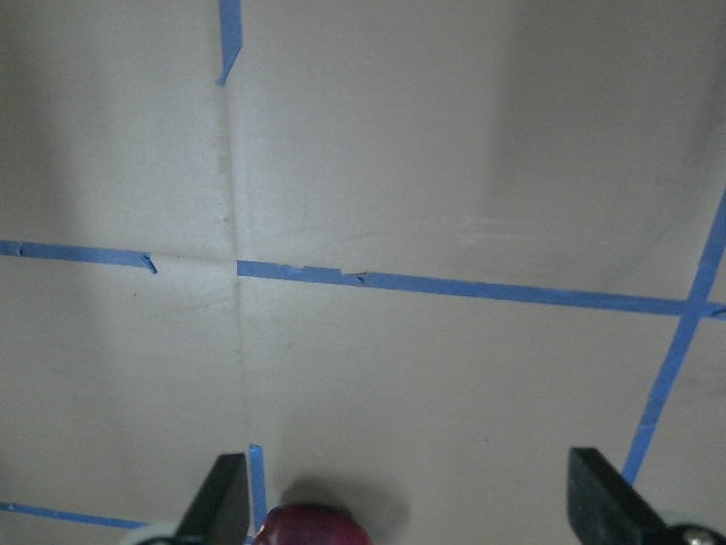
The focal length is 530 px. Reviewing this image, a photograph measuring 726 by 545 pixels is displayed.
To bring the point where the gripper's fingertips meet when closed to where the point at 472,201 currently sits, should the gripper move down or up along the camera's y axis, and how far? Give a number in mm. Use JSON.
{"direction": "up", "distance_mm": 93}

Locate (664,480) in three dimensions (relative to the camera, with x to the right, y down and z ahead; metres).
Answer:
(0.192, 0.134, 0.337)

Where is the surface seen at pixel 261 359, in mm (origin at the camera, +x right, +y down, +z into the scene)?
(-64, 54, 327)

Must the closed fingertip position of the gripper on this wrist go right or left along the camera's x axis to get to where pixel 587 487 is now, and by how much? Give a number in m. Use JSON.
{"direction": "right", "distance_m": 0.044}

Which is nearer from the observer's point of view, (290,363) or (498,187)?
(498,187)

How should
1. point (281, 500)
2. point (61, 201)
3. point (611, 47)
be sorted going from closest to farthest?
point (611, 47) < point (61, 201) < point (281, 500)

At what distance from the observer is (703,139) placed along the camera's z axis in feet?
0.792

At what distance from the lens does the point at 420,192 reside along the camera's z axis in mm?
267

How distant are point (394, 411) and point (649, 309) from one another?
15.9cm

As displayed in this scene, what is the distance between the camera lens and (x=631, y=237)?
0.266 m

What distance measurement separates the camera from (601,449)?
0.330 m

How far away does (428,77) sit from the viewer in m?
0.243

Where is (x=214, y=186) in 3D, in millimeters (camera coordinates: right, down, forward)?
(-79, -45, 278)

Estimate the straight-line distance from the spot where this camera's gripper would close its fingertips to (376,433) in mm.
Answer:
190

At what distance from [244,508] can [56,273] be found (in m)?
0.238

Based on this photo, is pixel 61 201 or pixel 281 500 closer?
pixel 61 201

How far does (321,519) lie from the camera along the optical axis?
37.0 cm

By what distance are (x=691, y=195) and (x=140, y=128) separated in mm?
275

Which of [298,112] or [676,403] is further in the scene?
[676,403]

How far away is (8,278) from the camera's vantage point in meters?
0.320

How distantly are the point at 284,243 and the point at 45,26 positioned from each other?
0.153 m

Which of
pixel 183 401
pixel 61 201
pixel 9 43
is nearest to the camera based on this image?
pixel 9 43

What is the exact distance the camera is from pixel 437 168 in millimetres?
261

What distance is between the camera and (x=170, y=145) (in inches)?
10.66

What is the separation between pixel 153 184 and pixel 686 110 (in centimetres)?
26.3

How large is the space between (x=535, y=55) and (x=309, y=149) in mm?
113

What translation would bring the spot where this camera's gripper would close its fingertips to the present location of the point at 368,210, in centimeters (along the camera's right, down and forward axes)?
(-1.0, -9.0, 11.5)
